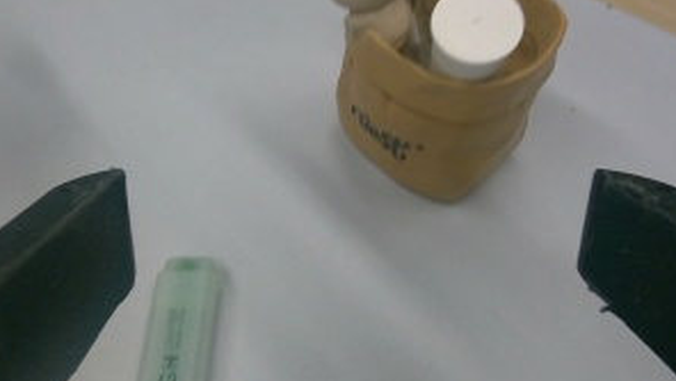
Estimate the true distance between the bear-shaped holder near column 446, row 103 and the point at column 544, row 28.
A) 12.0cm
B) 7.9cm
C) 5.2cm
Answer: C
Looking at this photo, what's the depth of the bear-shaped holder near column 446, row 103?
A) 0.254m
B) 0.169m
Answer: B
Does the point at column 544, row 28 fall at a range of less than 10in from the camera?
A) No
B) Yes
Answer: B
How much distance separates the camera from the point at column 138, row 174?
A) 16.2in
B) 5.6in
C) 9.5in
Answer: C
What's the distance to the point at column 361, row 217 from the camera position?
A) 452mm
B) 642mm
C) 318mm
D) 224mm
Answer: D
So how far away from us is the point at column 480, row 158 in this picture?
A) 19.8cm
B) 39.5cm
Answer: A
